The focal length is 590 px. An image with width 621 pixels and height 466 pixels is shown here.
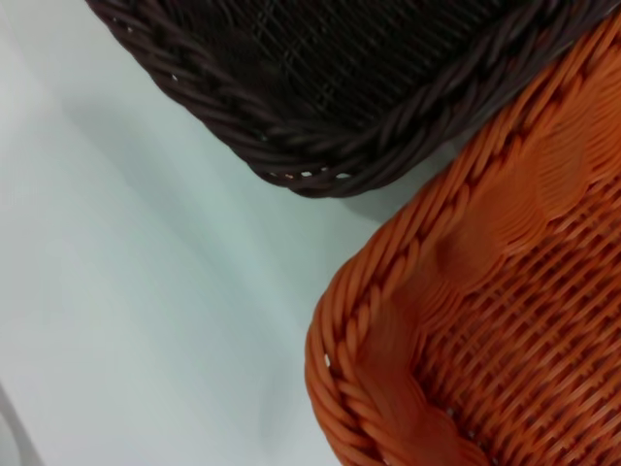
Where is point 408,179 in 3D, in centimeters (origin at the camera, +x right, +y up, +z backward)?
(4.1, 2.4, -25.9)

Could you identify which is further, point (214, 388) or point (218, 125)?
point (214, 388)

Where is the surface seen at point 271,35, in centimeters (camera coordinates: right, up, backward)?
(-2.1, 9.1, -27.0)

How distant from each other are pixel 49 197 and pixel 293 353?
0.13 meters

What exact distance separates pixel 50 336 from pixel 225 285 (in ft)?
0.25

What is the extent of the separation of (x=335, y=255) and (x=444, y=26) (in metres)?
0.12

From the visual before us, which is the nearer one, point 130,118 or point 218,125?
point 218,125

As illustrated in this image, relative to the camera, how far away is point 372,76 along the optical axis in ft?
0.87

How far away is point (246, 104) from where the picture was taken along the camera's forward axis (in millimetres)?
171

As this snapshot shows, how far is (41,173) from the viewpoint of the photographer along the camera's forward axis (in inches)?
10.43

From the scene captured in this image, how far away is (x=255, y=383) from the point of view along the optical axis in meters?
0.25

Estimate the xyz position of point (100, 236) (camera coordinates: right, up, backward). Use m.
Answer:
(-0.095, -0.001, -0.259)

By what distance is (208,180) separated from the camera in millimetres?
262

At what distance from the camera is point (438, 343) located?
0.22m

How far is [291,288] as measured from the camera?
25.3 cm

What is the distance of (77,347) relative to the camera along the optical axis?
252mm

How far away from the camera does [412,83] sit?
26.3cm

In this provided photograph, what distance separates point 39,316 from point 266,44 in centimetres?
15.6

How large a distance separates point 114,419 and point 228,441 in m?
0.05

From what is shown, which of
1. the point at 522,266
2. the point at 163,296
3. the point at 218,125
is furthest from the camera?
the point at 163,296

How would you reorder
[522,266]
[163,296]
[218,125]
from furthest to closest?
[163,296] → [522,266] → [218,125]

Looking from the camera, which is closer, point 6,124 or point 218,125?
point 218,125

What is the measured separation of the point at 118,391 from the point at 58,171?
3.97 inches
